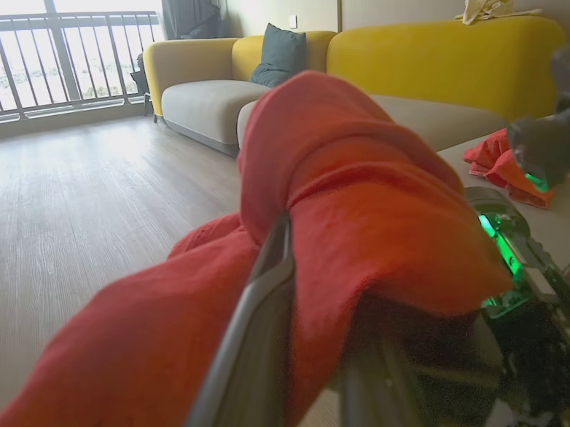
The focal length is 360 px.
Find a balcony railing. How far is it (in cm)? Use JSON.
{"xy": [13, 64], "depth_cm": 265.8}
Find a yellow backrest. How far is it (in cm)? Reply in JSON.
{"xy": [450, 63], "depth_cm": 134.8}
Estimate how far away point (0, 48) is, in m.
2.563
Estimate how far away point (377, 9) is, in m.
1.915
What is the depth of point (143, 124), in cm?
276.0
